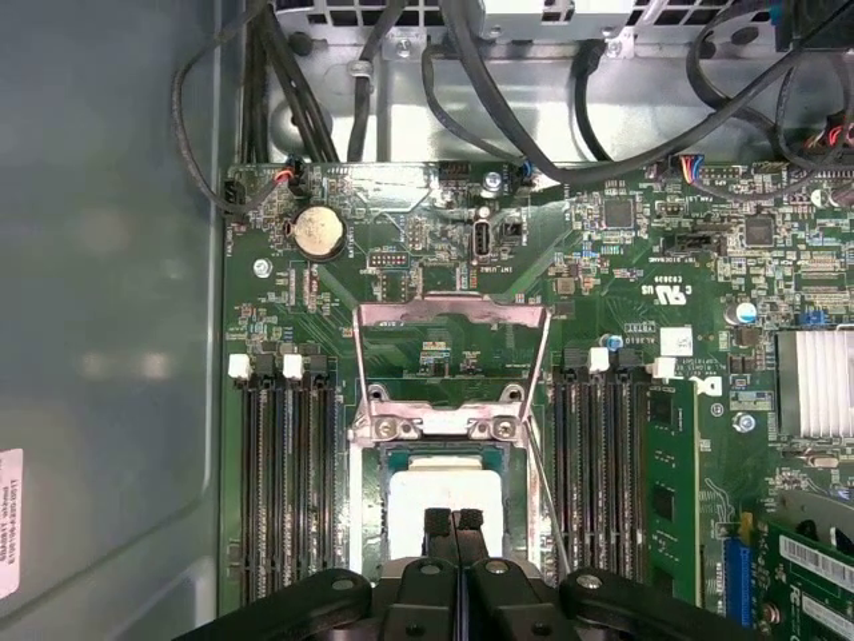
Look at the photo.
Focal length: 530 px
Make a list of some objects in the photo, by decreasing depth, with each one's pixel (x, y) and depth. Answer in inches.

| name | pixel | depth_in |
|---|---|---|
| black cable | [356, 140] | 9.2 |
| black cable | [246, 154] | 9.1 |
| black cable | [429, 52] | 9.0 |
| black cable | [283, 51] | 9.0 |
| black cable | [586, 62] | 8.9 |
| black cable | [271, 40] | 8.9 |
| green circuit board | [697, 290] | 8.5 |
| black RAM slot | [322, 393] | 8.3 |
| black RAM slot | [302, 441] | 8.3 |
| blue connector | [813, 317] | 8.2 |
| black RAM slot | [250, 545] | 8.2 |
| black RAM slot | [278, 492] | 8.2 |
| black cable | [702, 87] | 8.2 |
| silver heat sink | [815, 367] | 8.0 |
| blue connector | [738, 557] | 7.9 |
| black cable | [459, 35] | 6.0 |

